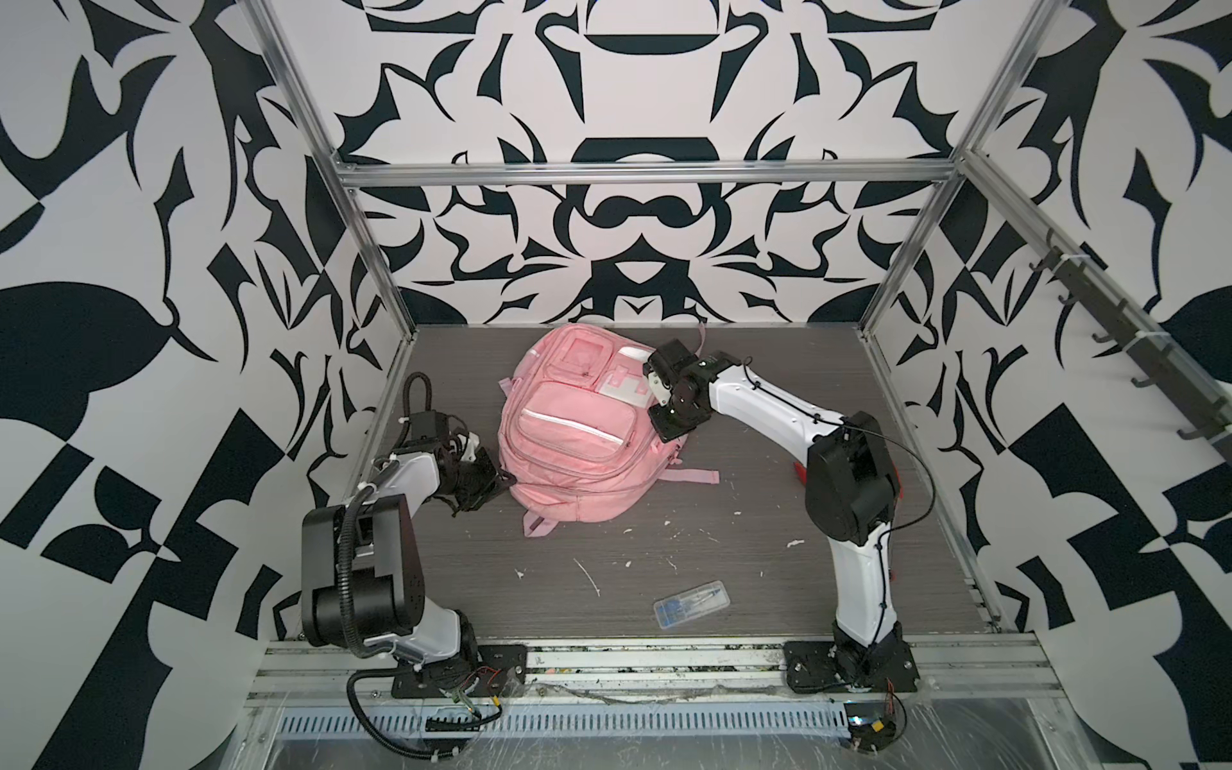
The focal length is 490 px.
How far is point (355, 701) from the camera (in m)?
0.682
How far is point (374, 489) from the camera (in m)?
0.514
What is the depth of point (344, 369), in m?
1.007
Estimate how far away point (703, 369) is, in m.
0.701
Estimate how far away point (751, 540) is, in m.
0.890
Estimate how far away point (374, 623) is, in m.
0.445
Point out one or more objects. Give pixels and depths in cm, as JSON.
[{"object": "clear plastic ruler case", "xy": [670, 611], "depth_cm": 79.9}]
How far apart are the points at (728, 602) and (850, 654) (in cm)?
20.2
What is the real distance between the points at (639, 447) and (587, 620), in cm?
30.6
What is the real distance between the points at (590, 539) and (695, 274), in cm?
66.0
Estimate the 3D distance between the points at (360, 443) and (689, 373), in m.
0.790
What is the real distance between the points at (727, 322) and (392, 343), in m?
0.881
